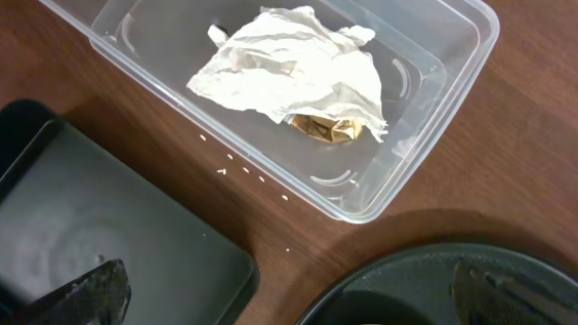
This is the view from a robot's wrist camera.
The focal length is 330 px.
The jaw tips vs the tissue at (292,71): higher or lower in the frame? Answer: lower
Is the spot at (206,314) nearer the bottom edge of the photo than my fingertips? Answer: yes
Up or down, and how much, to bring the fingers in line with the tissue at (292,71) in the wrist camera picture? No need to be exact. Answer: 13 mm up
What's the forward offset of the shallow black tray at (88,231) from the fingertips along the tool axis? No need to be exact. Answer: 182 mm
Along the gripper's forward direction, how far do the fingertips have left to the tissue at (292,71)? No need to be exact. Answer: 225 mm
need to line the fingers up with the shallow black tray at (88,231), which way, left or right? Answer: left
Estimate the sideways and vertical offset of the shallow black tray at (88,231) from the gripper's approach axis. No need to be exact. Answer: 196 mm left, then 129 mm down
